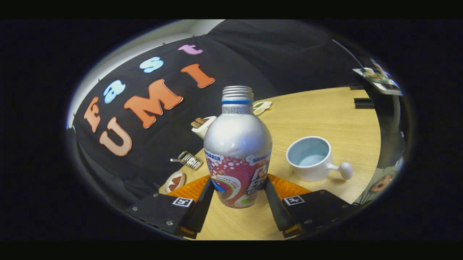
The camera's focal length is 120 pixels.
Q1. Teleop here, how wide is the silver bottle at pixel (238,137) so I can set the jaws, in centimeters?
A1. Best guess: 5.7 centimeters.

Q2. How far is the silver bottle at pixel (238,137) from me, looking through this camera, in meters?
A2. About 0.086 meters.

